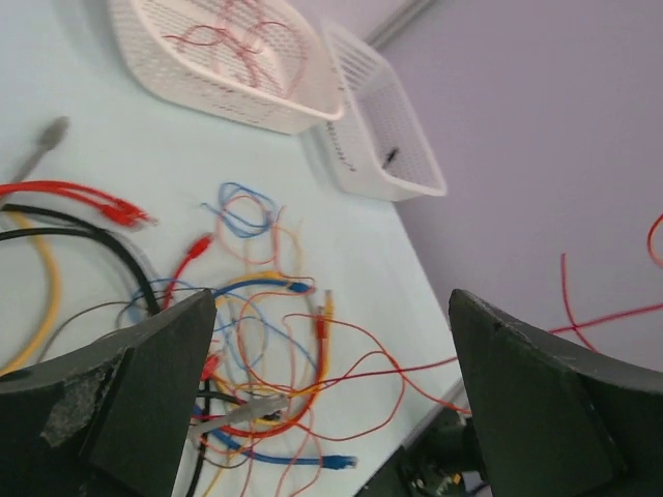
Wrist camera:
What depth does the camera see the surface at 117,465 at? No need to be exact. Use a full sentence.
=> The camera sees the surface at 117,465 at a depth of 8 cm.
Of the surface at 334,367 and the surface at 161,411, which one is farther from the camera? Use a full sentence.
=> Depth comparison of the surface at 161,411 and the surface at 334,367: the farther is the surface at 334,367.
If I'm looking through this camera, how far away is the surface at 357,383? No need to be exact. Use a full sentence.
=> The surface at 357,383 lies at roughly 55 cm from the camera.
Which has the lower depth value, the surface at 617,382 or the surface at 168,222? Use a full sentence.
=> Between the surface at 617,382 and the surface at 168,222, the one that comes first in depth is the surface at 617,382.
